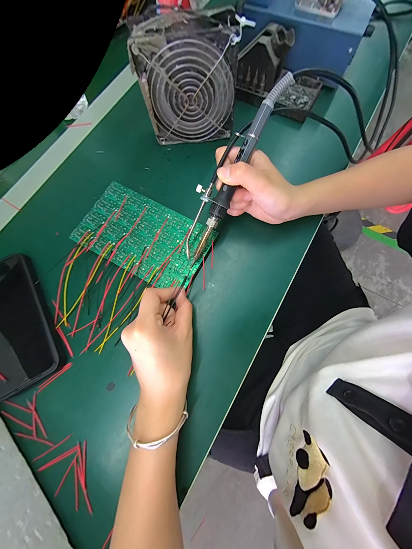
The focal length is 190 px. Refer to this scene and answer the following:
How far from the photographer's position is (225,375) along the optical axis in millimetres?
231

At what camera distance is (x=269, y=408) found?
32.7cm

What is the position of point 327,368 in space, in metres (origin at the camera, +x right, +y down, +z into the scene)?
(0.143, 0.109, 0.221)

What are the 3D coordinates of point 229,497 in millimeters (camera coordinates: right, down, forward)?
(108, 979, 850)

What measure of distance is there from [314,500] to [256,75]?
20.68 inches

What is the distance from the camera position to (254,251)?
0.265 meters

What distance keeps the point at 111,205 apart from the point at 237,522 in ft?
4.168

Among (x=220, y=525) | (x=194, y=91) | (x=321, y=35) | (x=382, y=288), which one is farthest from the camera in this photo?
(x=382, y=288)

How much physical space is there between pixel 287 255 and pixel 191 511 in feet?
3.791

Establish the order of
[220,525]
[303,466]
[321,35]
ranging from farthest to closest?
[220,525] → [321,35] → [303,466]

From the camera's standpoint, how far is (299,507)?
0.177 m

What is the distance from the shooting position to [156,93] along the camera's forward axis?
247 mm

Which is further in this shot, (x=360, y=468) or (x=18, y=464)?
(x=18, y=464)

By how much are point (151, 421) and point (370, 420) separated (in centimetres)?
20.0

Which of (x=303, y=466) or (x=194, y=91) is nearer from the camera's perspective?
(x=303, y=466)

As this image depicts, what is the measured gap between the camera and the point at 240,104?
328 mm

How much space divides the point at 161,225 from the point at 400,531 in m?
0.326

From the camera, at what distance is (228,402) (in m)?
0.226

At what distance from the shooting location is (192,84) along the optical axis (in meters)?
0.241

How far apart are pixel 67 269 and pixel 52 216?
0.103m

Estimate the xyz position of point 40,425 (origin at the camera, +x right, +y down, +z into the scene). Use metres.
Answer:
(-0.186, 0.170, 0.225)

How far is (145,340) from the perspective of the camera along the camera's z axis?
0.177 meters

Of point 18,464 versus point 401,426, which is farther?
point 18,464
